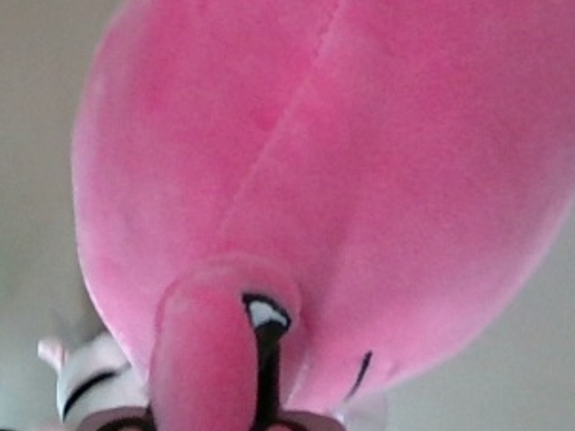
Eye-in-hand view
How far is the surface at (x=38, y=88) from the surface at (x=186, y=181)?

roughly 13 inches

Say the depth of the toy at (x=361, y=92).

roughly 6 inches

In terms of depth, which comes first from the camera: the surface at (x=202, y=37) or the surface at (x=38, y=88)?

the surface at (x=202, y=37)

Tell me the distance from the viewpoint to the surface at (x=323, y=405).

roughly 6 inches

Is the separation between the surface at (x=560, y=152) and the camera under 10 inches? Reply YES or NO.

YES

